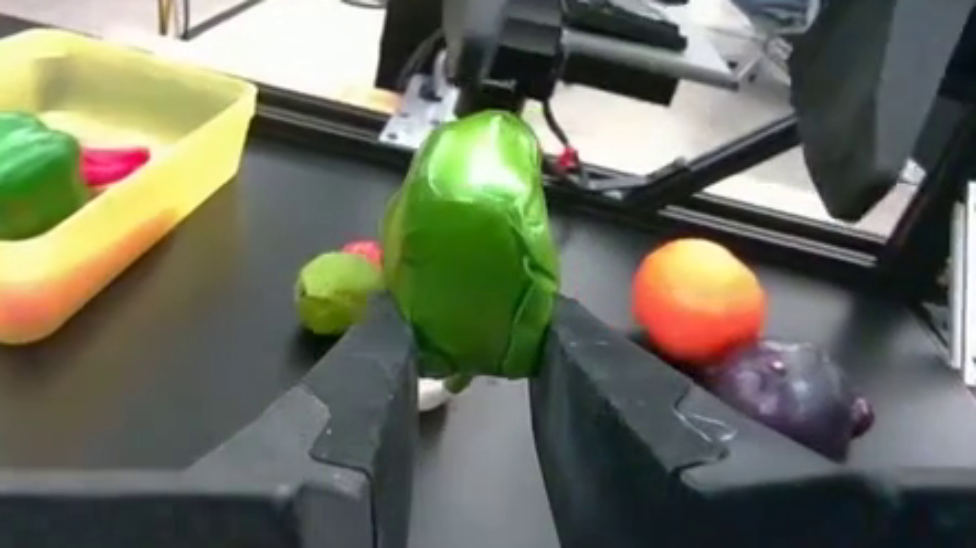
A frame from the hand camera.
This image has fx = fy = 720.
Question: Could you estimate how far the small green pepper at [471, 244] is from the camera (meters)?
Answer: 0.087

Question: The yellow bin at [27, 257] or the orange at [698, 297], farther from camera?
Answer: orange

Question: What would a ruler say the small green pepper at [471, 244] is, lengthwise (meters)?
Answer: 0.033

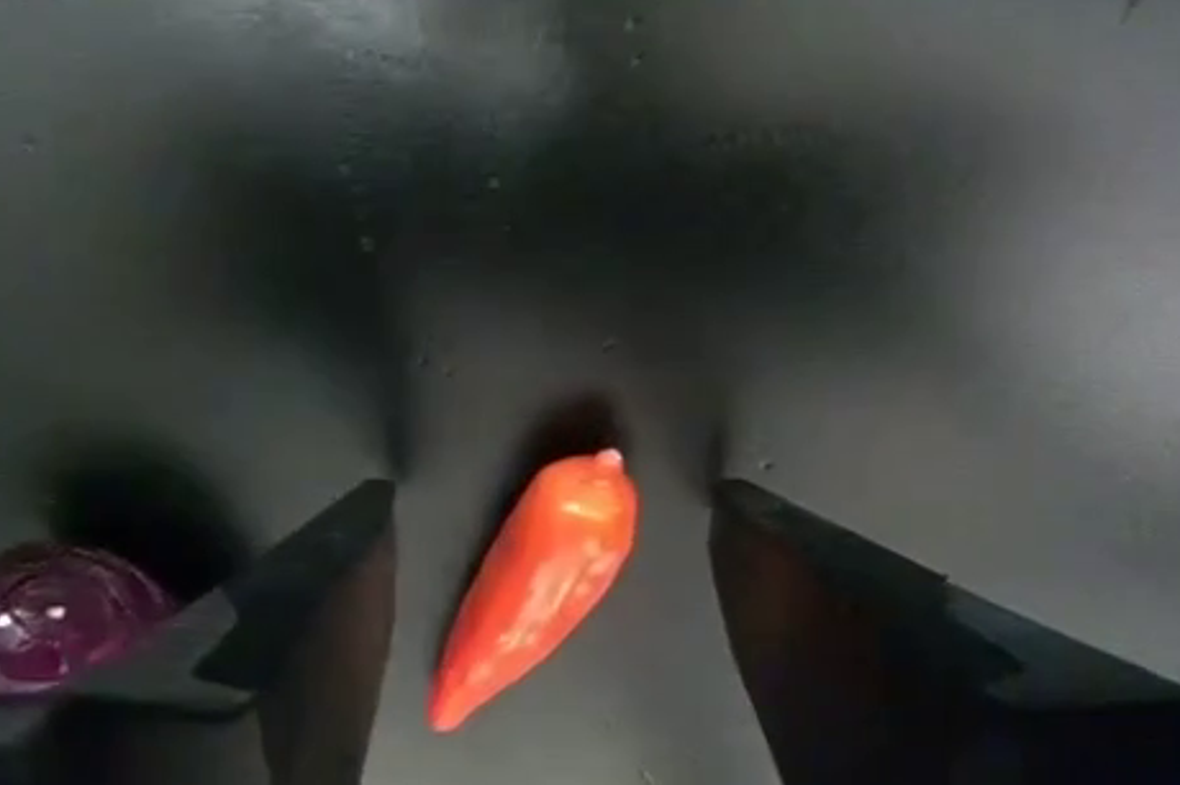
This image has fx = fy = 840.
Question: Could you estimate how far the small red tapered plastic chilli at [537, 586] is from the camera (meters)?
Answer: 0.104

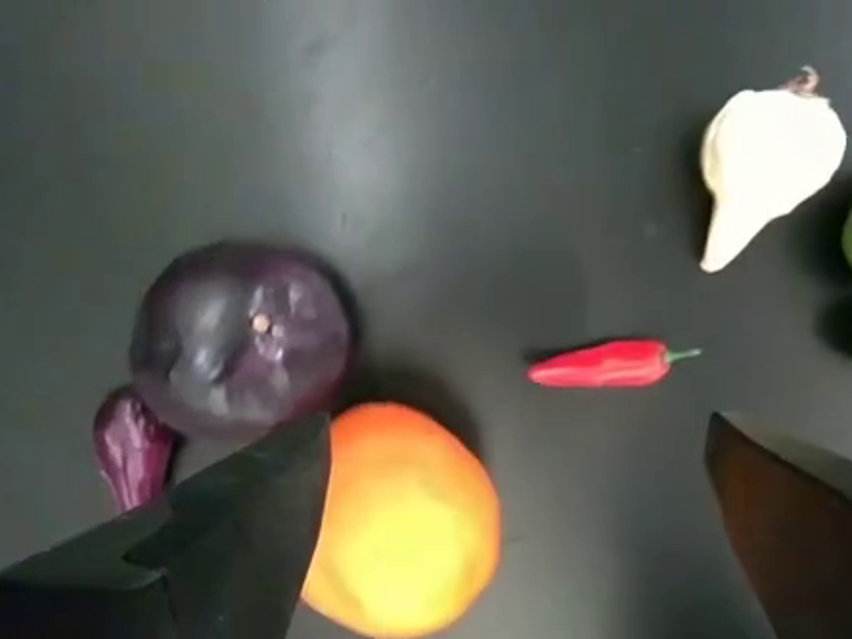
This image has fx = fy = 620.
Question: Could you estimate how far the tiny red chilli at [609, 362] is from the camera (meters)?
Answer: 0.229

